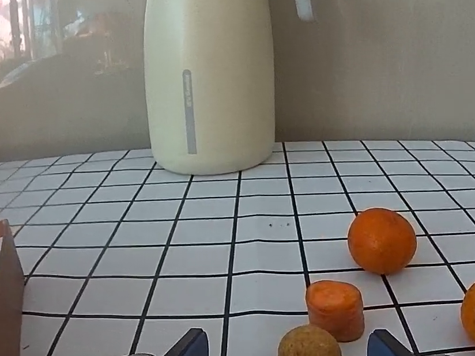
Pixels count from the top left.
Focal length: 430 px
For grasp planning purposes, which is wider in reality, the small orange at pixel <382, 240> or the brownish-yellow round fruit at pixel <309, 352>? small orange
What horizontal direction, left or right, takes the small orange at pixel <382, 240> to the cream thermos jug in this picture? left
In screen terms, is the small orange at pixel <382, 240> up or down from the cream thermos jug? down
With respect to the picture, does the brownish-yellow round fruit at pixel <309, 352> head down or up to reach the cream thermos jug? up
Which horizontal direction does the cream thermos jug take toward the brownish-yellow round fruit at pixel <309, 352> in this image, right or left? right
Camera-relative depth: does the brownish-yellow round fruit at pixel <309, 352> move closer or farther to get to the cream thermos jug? farther
